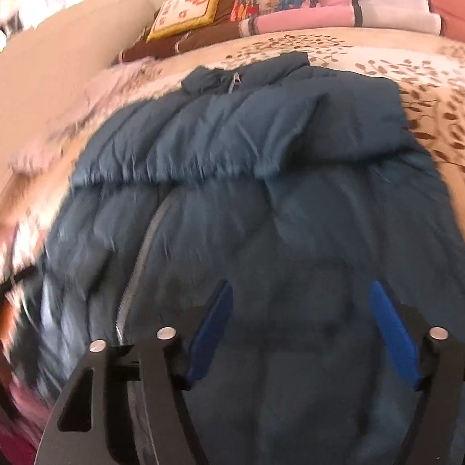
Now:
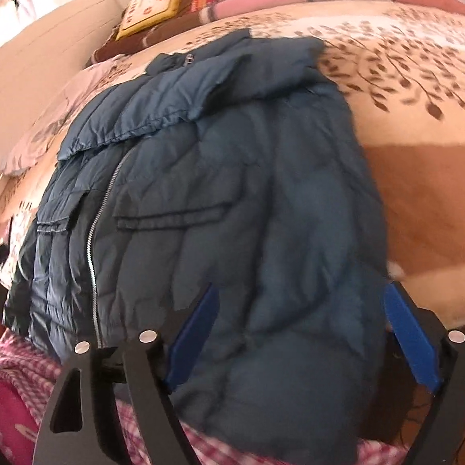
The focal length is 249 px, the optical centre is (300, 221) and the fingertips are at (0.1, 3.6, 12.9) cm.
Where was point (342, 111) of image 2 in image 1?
[443, 196]
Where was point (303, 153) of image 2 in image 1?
[418, 263]
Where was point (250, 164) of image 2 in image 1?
[354, 270]
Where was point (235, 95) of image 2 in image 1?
[318, 153]
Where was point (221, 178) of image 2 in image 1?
[318, 288]
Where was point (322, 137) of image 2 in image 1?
[433, 238]
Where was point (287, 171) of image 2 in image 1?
[402, 288]
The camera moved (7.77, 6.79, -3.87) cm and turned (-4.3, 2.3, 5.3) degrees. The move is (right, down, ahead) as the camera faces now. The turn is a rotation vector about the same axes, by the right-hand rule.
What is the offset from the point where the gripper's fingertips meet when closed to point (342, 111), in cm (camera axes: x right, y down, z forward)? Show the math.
In image 1: (443, 196)
Lens distortion: too large to triangulate
Estimated depth ~ 24.0 cm
Right of the camera ~ 4.4 cm
Down from the camera ~ -11.5 cm
Offset = (right, down, depth) - fingertips = (4.4, -11.5, 24.0) - (0.1, 3.6, 12.9) = (4.3, -15.1, 11.1) cm
Is that point where the fingertips would close? no
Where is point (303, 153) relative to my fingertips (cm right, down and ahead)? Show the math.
In image 1: (418, 263)
Lens distortion: too large to triangulate
Estimated depth ~ 21.0 cm
Right of the camera ~ 0.3 cm
Down from the camera ~ -5.9 cm
Offset = (right, down, depth) - fingertips = (0.3, -5.9, 21.0) - (0.1, 3.6, 12.9) = (0.2, -9.5, 8.1) cm
Is that point where the fingertips would close? no
